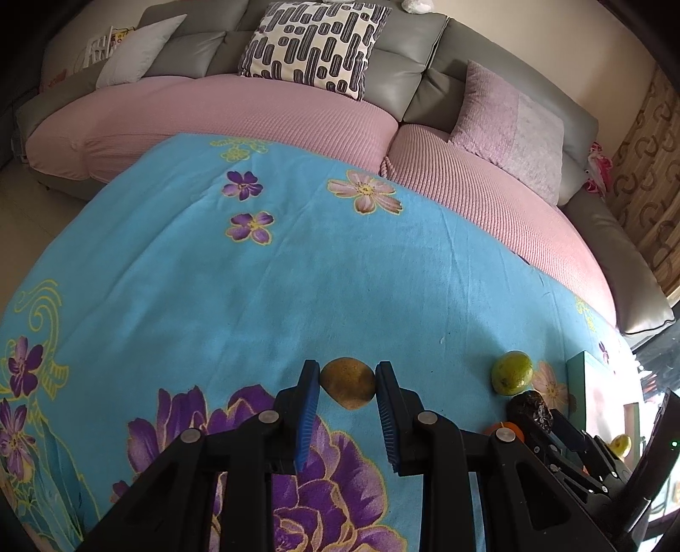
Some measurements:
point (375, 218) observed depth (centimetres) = 25.8
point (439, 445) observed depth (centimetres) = 6.1
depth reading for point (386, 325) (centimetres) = 19.3
